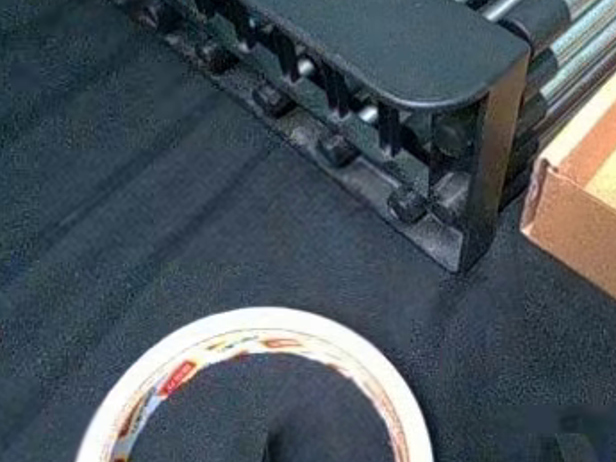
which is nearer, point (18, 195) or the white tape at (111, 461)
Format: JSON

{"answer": "white tape at (111, 461)"}

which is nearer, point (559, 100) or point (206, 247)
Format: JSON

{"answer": "point (559, 100)"}

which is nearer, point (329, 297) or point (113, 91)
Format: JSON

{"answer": "point (329, 297)"}

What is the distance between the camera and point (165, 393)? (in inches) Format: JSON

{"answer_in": 8.0}

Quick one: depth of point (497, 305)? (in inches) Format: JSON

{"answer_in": 8.0}

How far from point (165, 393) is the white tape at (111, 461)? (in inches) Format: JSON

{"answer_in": 0.9}

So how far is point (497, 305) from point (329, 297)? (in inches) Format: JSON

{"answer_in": 2.0}

